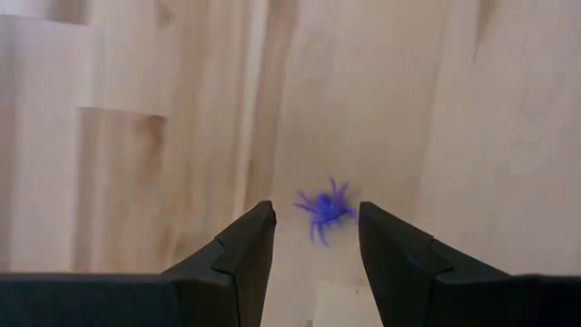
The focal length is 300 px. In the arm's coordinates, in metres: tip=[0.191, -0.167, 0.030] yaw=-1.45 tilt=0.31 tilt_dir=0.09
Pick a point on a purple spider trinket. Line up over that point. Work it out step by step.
Purple spider trinket: at (326, 211)
Spot straight below the gripper: (311, 199)
Error right in the image ≈ 0.007 m
Error up in the image ≈ -0.007 m
Image right, in the arm's axes = (cos(yaw), sin(yaw)) = (cos(-1.45), sin(-1.45)) = (0.121, -0.993)
Image up, in the arm's axes = (-sin(yaw), cos(yaw)) = (0.993, 0.121)
Move = error right × image right + error up × image up = 0.007 × (0.121, -0.993) + (-0.007) × (0.993, 0.121) = (-0.006, -0.008) m
New position = tip + move = (0.191, -0.167) + (-0.006, -0.008) = (0.185, -0.175) m
Length of the move = √((-0.006)² + (-0.008)²) = 0.010 m
Lined up before the move (within 0.02 m)? 0.010 < 0.02, so yes
